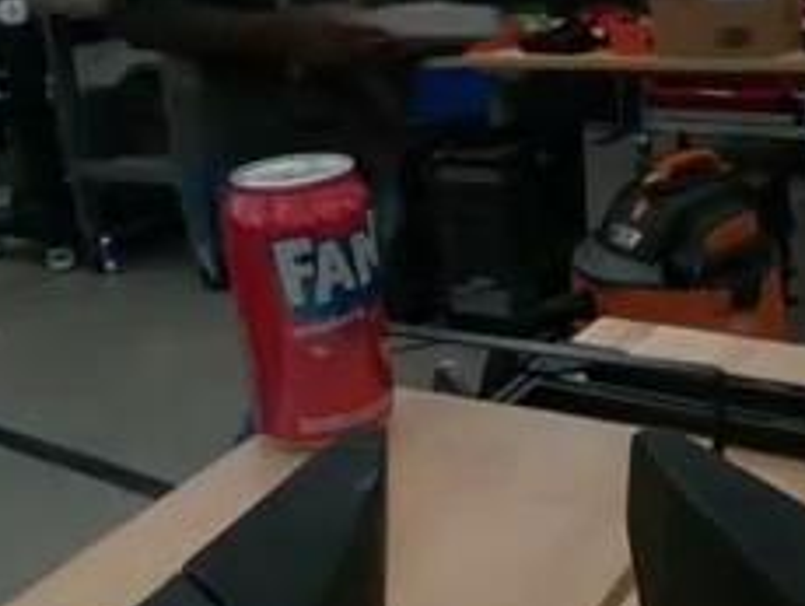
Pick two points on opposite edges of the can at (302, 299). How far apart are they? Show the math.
Actual span ≈ 6.2 cm
Opposite edges: (238, 309), (380, 288)
Span in the image = √((380 − 238)² + (309 − 288)²) = 144 px
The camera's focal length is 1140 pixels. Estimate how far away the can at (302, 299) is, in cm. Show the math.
Depth = focal length × actual span ÷ span in the image = 1140 × 6.2 ÷ 144 = 49.1 cm
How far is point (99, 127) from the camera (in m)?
3.977
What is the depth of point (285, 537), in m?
0.080
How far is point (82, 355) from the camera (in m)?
3.336
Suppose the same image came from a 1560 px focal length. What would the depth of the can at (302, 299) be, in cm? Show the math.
Depth = focal length × actual span ÷ span in the image = 1560 × 6.2 ÷ 144 = 67.2 cm
